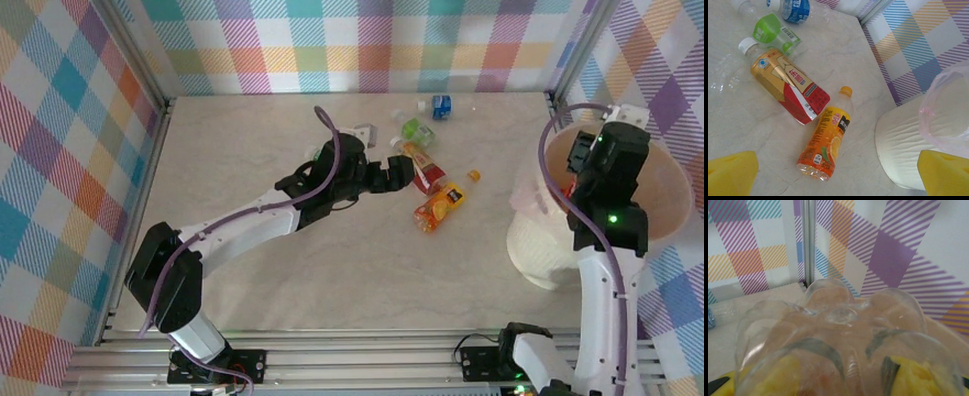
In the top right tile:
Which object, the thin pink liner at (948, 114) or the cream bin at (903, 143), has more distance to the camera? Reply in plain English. As for the thin pink liner at (948, 114) and the cream bin at (903, 143), the farther away is the cream bin.
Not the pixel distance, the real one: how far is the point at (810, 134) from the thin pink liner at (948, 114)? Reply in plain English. The point at (810, 134) and the thin pink liner at (948, 114) sit about 0.262 metres from each other.
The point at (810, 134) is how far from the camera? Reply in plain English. Seen from the camera, the point at (810, 134) lies at a depth of 0.326 metres.
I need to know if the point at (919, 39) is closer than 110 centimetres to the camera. Yep.
